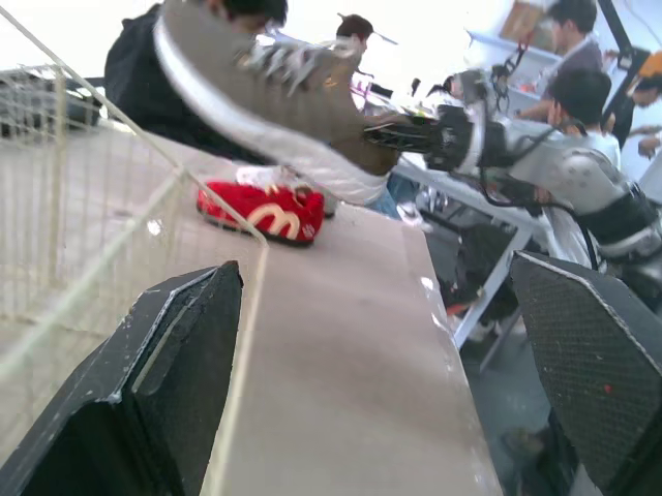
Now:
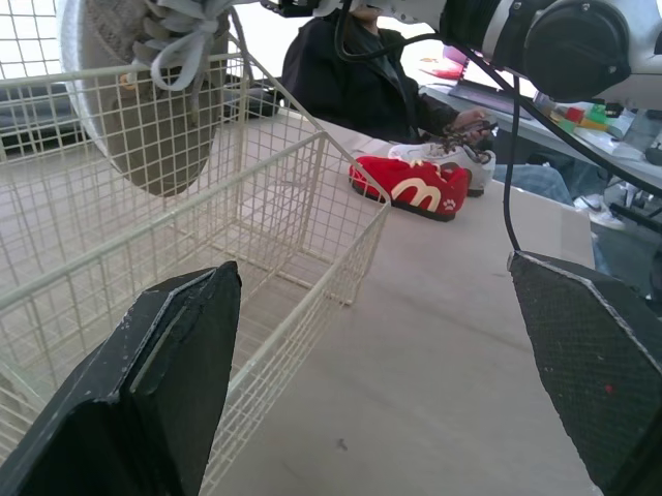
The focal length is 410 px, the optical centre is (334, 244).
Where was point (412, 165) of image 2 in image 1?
[267, 191]
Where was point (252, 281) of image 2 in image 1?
hidden
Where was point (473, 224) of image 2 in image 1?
[331, 248]
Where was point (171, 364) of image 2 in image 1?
on the gripper
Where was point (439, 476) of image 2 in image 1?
out of view
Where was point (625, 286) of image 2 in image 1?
on the gripper
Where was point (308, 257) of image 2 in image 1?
hidden
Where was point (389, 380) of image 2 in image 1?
[283, 447]
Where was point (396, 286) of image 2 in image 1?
[270, 329]
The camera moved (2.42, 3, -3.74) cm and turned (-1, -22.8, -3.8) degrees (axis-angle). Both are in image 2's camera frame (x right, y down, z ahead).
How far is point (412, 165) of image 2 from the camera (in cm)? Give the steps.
Same point in image 1: (267, 191)
Lens distortion: small
With the camera's turn undone = (267, 191) rotated by (1, 22.8, 3.8) degrees = (437, 184)
Shift in x = 437 - 412 = 25 px
Pixels from centre = 437 - 334 = 103 px
Depth = (focal length · move right - pixels from centre · move ahead) / shift = (410 · 2.42 - 103 · (-3.74)) / 25 = (992.2 - (-385.22)) / 25 = 1377.42 / 25 = 55.1 cm
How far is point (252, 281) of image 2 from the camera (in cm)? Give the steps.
Same point in image 1: hidden, so can't triangulate
Estimated depth ≈ 37.5 cm
